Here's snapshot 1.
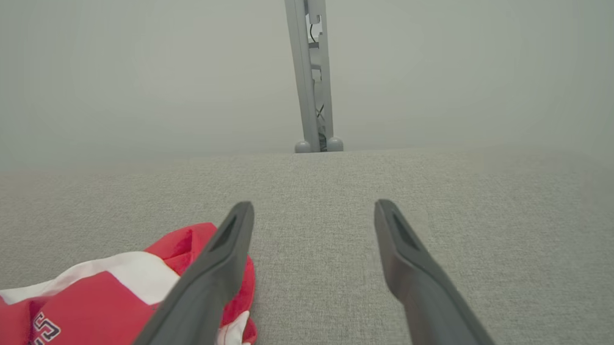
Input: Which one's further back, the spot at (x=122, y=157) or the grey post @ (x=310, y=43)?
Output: The spot at (x=122, y=157).
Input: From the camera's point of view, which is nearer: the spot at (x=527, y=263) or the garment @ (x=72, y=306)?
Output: The garment @ (x=72, y=306).
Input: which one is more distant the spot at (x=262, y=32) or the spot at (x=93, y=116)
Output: The spot at (x=93, y=116).
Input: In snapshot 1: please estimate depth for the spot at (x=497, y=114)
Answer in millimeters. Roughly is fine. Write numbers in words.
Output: Six hundred forty-seven millimetres.
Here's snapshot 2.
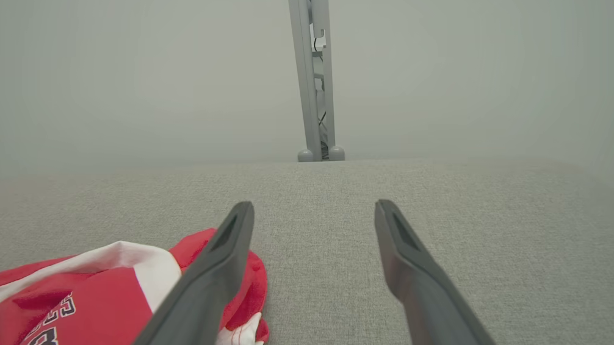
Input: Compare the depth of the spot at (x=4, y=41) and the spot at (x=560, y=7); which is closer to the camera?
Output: The spot at (x=560, y=7).
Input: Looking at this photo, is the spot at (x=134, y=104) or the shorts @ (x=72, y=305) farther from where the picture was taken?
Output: The spot at (x=134, y=104).
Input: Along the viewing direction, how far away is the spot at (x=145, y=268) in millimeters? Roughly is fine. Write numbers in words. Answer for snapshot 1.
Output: One hundred eighty-four millimetres.
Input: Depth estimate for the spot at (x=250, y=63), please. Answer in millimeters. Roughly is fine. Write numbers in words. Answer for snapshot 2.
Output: Six hundred fifty millimetres.
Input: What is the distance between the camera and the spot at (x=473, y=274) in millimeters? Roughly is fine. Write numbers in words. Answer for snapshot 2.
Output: Two hundred forty-two millimetres.
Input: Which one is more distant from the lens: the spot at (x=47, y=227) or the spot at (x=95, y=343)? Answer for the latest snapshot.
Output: The spot at (x=47, y=227).
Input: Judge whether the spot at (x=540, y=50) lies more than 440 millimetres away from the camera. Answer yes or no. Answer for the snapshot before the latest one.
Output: Yes.
